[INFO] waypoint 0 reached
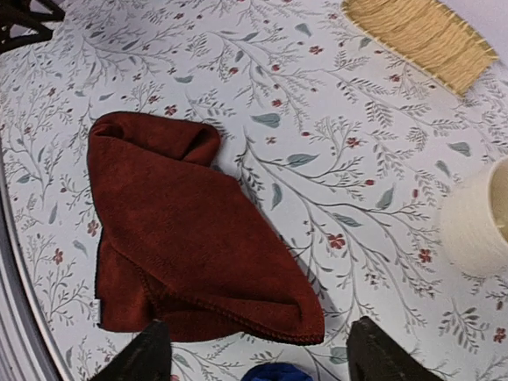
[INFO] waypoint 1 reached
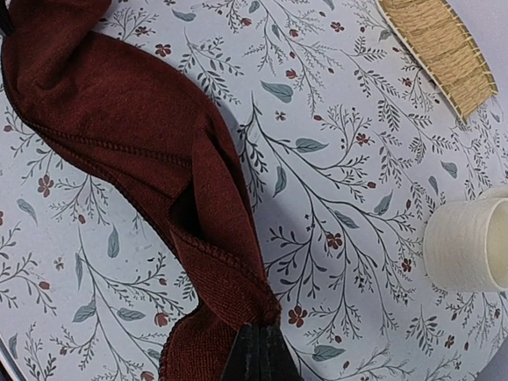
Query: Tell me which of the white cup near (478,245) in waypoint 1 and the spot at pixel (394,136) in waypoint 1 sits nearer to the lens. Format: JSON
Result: {"estimate": "white cup near (478,245) in waypoint 1"}
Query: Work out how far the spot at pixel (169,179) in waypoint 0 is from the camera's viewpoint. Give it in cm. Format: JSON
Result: {"estimate_cm": 28}
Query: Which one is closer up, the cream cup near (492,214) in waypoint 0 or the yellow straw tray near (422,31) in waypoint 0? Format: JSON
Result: {"estimate": "cream cup"}
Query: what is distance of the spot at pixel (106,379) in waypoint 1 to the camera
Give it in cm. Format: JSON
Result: {"estimate_cm": 20}
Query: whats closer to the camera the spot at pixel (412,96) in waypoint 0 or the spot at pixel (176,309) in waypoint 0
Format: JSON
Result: {"estimate": "spot at pixel (176,309) in waypoint 0"}
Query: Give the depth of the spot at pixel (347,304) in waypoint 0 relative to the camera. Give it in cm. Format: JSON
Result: {"estimate_cm": 25}
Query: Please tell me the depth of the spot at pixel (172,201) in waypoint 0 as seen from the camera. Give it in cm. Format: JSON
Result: {"estimate_cm": 27}
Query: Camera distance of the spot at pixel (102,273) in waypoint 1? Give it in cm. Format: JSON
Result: {"estimate_cm": 22}
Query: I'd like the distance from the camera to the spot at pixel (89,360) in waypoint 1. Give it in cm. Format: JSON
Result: {"estimate_cm": 20}
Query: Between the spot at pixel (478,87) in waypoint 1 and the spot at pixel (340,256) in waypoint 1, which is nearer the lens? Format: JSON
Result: {"estimate": "spot at pixel (340,256) in waypoint 1"}
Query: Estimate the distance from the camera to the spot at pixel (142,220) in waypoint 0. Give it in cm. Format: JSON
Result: {"estimate_cm": 27}
